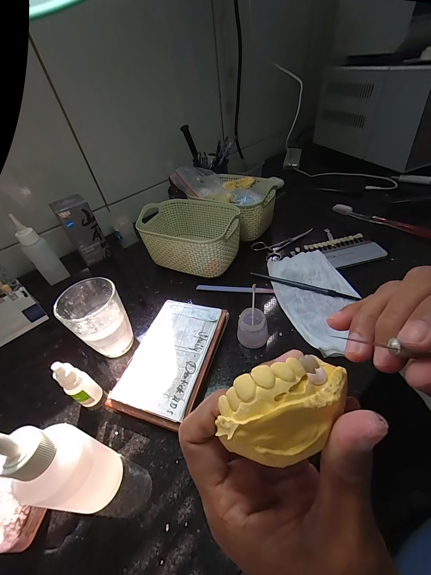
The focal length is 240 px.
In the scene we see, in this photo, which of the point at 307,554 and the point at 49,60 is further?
the point at 49,60

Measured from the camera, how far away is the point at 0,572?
19.1cm

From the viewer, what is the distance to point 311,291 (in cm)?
36.0

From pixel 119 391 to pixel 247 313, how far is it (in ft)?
0.57

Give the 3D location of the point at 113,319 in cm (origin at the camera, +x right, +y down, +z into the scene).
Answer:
(-11.9, 3.7, 28.1)

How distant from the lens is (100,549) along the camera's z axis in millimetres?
196

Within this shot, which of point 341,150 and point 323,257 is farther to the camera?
point 341,150

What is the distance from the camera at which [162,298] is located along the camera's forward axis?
1.291 ft

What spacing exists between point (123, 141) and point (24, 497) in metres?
0.70

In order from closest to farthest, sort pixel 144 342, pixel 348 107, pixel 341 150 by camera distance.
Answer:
1. pixel 144 342
2. pixel 348 107
3. pixel 341 150

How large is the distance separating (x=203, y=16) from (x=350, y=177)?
1.777 feet

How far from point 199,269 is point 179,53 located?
24.11 inches

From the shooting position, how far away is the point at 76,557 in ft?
0.63

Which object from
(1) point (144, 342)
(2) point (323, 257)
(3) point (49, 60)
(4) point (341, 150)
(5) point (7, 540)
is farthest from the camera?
(4) point (341, 150)

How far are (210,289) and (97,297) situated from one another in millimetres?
165

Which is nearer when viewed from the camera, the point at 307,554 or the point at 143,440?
the point at 307,554

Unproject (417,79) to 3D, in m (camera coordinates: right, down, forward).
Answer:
(0.432, -0.446, 0.516)

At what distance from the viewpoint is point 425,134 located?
1.844 feet

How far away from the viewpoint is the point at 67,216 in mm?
421

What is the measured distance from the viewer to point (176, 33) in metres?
0.61

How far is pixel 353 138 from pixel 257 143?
35.7 cm

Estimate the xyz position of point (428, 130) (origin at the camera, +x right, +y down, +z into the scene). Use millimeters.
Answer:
(500, -367, 564)

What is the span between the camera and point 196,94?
0.67m
